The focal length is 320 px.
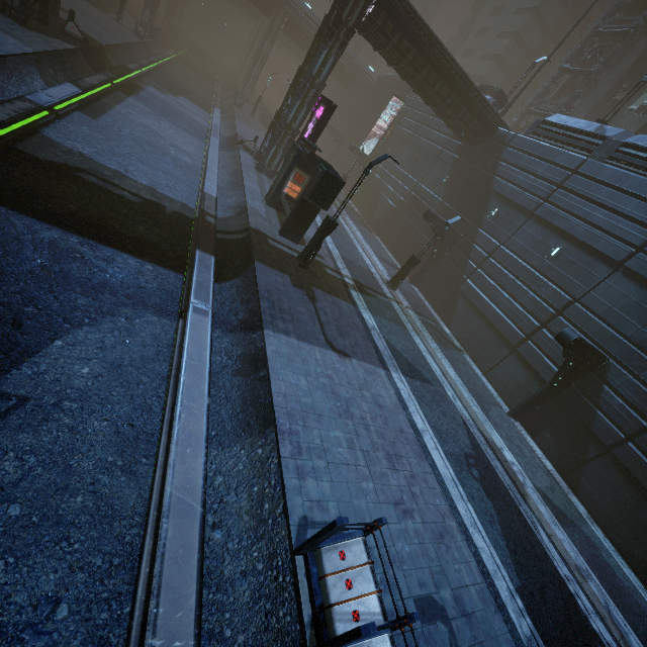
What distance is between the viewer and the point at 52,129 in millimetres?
12648

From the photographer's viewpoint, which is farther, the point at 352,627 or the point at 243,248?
the point at 243,248

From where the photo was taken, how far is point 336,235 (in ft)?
73.7

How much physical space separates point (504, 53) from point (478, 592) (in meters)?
63.6

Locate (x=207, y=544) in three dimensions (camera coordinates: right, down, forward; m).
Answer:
(-2.00, 3.82, 5.60)

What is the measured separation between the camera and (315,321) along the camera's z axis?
1159 centimetres

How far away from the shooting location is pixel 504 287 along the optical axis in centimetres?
1945

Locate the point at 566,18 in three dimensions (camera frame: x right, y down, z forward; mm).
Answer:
(34854, -43694, 46375)

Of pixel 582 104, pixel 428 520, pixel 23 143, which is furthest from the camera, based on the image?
pixel 582 104

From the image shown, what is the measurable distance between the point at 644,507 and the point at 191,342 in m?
17.4

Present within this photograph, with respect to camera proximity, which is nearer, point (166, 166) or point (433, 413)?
point (433, 413)

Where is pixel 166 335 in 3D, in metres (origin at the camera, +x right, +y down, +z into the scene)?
(-4.16, 0.31, 8.56)

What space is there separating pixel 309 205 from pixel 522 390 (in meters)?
14.5

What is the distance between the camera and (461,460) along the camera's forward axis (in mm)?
10586

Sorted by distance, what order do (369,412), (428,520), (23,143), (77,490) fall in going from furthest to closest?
(23,143), (369,412), (428,520), (77,490)

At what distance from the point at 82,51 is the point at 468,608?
1213 inches

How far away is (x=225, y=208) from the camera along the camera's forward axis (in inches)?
650

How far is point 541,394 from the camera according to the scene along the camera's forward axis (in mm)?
15648

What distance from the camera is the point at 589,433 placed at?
1434 cm

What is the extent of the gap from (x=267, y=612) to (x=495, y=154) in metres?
27.9

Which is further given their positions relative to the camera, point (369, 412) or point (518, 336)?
point (518, 336)

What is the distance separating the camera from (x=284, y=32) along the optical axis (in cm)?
4481

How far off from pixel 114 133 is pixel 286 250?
10.3 metres
